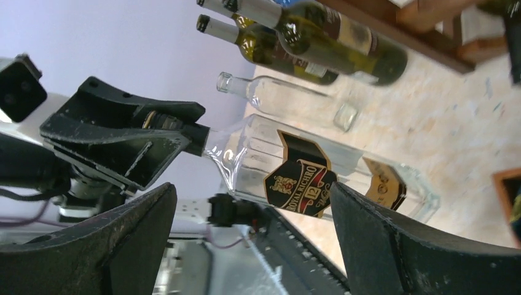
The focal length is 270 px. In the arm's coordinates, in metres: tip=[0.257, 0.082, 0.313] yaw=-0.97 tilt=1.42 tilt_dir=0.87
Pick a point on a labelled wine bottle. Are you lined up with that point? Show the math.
Labelled wine bottle: at (333, 114)
Spot straight below the gripper: (492, 221)
Offset right in the picture ≈ -0.192 m
Offset up in the picture ≈ 0.228 m
Picture right, in the arm's axes = (cos(yaw), sin(yaw)) = (cos(-0.97), sin(-0.97)) = (0.565, -0.825)
Picture up, in the arm's axes = (-sin(yaw), cos(yaw)) = (0.825, 0.565)
Move = offset right × picture right + offset up × picture up = -0.192 × (0.565, -0.825) + 0.228 × (0.825, 0.565) = (0.080, 0.287) m
Goal = tip + move = (0.257, 0.082) + (0.080, 0.287) = (0.337, 0.369) m
Distance to move = √(0.080² + 0.287²) = 0.298 m
Lined up (within 0.02 m)? 0.298 ≥ 0.02, so no
